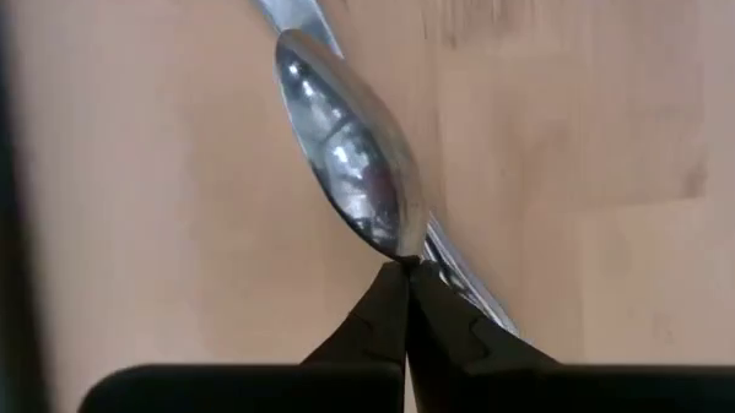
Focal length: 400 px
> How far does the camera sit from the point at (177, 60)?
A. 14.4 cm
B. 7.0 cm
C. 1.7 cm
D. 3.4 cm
A.
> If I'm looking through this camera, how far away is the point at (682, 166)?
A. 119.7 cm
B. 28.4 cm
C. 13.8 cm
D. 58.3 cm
C.
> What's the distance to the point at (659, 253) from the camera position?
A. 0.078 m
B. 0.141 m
B.
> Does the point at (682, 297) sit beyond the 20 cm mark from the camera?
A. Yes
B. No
B.
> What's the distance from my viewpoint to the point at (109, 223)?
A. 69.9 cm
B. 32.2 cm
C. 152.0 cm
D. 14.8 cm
D.
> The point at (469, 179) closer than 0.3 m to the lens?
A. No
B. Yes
B.
